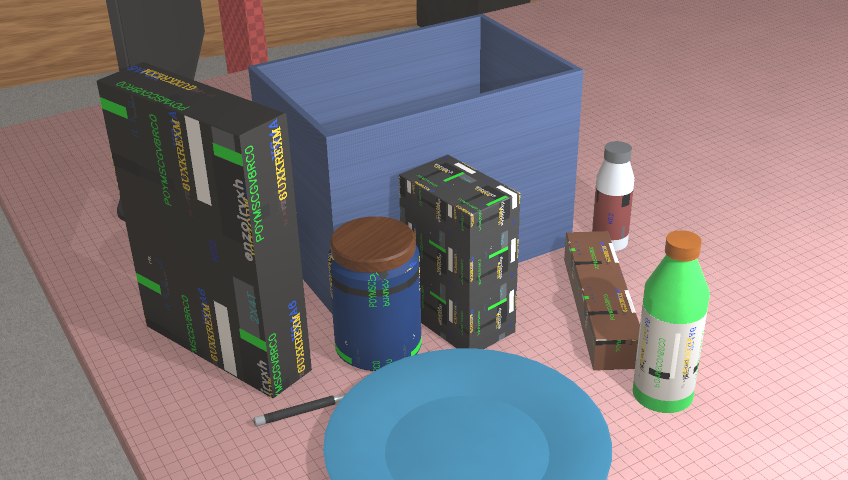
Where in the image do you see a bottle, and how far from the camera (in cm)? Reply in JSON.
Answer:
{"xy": [672, 327], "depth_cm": 91.1}

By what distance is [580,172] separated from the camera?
53.46 inches

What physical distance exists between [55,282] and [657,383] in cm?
67.2

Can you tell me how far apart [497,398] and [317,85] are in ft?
1.376

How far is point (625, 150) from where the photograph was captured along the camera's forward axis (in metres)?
1.142

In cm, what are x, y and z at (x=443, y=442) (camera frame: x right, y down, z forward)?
(1.8, 18.3, 93.1)

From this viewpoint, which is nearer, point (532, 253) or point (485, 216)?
point (485, 216)

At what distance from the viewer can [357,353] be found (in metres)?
1.009

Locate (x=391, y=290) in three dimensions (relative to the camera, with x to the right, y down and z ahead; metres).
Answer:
(-0.030, 0.047, 0.968)

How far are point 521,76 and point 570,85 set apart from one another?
0.109m

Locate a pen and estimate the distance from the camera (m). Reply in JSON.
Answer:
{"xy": [296, 410], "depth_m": 0.966}

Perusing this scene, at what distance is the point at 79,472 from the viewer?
2126 millimetres

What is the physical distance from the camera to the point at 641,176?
134.6 cm

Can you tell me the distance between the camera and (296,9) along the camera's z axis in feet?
13.192

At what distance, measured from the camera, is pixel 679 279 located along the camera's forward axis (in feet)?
2.938

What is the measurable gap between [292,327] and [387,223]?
136 mm

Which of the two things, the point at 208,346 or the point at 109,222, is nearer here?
the point at 208,346

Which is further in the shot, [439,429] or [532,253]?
[532,253]

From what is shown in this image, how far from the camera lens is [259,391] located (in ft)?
3.283
